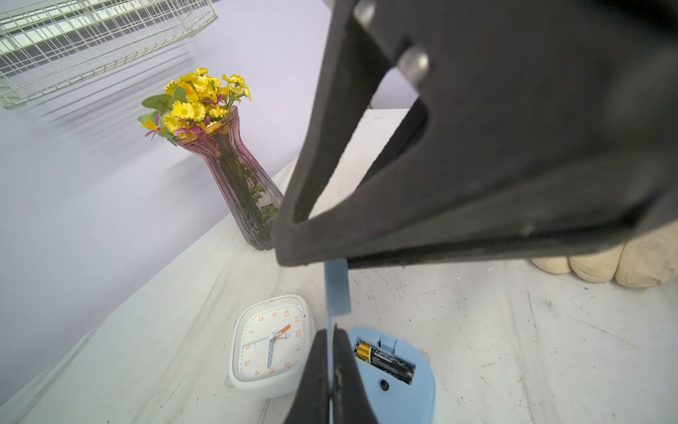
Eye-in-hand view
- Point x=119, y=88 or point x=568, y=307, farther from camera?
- I think point x=119, y=88.
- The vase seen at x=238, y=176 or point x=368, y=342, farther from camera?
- I think the vase seen at x=238, y=176.
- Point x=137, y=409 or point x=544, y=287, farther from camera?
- I think point x=137, y=409.
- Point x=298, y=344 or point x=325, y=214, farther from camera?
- I think point x=298, y=344.
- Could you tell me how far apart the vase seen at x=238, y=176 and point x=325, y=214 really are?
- It's about 34.2 cm.
